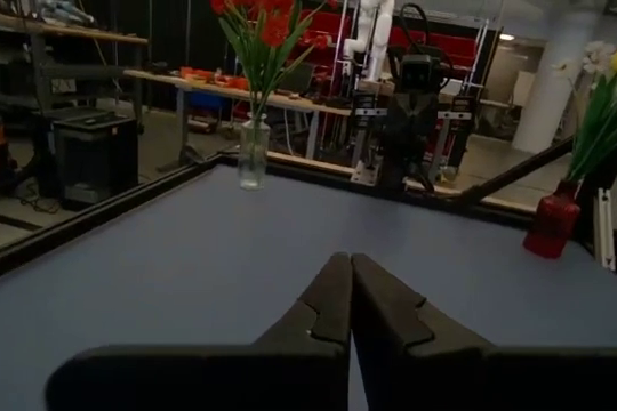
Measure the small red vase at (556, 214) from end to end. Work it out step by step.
True span ≈ 12.5 cm
Edges: (540, 255), (569, 183)
Apparent span = sqrt((569 - 540)^2 + (255 - 183)^2) = 78 px
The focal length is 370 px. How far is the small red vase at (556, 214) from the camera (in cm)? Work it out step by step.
Distance from the camera = focal length * true span / apparent span = 370 * 12.5 / 78 = 59.3 cm
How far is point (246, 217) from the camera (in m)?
0.558
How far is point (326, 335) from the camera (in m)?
0.061
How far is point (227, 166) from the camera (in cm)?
77.9
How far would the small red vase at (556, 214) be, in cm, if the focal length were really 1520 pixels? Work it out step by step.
Distance from the camera = focal length * true span / apparent span = 1520 * 12.5 / 78 = 243.6 cm
